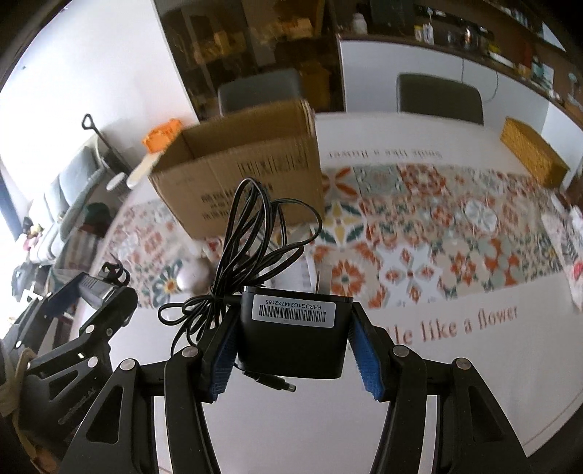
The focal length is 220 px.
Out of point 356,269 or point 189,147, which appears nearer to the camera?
point 356,269

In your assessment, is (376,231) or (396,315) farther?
(376,231)

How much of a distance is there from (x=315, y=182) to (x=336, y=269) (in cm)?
11.7

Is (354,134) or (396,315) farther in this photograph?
(354,134)

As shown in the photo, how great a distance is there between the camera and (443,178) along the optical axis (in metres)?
0.363

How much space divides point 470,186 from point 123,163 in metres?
2.199

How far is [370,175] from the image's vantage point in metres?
0.393

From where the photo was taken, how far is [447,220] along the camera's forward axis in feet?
1.008

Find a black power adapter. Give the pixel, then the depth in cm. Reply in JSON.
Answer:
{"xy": [295, 331], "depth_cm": 9.3}

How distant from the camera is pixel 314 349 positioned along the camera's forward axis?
0.305 feet

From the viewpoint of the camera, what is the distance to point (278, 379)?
0.359 feet

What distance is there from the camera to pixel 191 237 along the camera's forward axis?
0.359 metres

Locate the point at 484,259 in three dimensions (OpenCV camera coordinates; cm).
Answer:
(29.2, 1.3, 25.5)

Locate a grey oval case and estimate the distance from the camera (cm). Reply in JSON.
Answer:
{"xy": [193, 276], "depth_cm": 29.9}

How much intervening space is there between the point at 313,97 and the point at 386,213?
1.059 m

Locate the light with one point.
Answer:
(98, 288)

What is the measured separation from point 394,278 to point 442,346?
0.112 m

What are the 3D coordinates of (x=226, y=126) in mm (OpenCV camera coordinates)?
(-116, -211, 327)

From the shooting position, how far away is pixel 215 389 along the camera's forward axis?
6.3 cm

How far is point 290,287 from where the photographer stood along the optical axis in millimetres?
282
